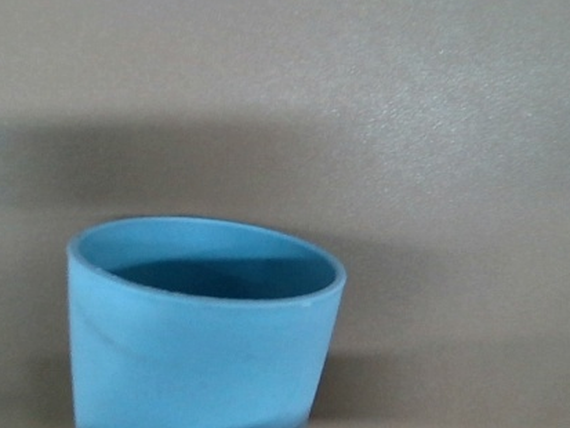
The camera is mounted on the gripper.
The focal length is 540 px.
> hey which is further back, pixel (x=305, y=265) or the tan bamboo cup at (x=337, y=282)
I can't see the tan bamboo cup here.
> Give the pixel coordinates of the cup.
(x=200, y=391)
